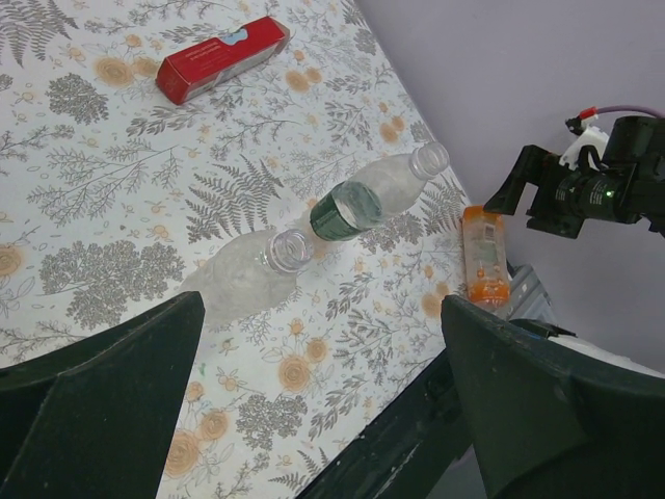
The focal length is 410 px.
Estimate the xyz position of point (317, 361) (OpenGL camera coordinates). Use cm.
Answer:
(-0.8, -13.1, -49.7)

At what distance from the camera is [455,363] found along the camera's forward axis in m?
0.132

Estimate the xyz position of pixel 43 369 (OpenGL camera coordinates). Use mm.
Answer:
(-54, -22, -78)

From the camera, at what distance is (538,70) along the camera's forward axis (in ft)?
2.150

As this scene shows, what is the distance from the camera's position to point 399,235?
2.103 ft

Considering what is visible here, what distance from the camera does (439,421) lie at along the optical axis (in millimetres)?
568

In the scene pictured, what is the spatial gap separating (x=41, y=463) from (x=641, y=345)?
2.975 ft

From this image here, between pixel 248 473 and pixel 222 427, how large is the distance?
0.054 meters

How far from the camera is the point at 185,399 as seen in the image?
40.5 centimetres

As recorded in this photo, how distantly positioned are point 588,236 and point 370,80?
0.475 meters

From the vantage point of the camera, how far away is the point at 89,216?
41.0 centimetres

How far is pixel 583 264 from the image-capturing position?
0.737 metres

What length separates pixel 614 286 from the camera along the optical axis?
2.345 ft

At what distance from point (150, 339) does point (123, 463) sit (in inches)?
1.17

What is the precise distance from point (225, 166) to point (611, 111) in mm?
541

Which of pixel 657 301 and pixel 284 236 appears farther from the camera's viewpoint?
pixel 657 301

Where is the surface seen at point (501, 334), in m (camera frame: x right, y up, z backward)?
(0.045, -0.021, -0.104)

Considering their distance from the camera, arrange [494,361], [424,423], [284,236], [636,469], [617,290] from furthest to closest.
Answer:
[617,290], [424,423], [284,236], [494,361], [636,469]

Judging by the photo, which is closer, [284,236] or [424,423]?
[284,236]

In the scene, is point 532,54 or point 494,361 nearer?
point 494,361

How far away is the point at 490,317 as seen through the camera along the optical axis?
11.8 centimetres

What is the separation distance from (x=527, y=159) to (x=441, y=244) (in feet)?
0.621

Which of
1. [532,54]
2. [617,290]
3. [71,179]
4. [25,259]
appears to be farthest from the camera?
[617,290]
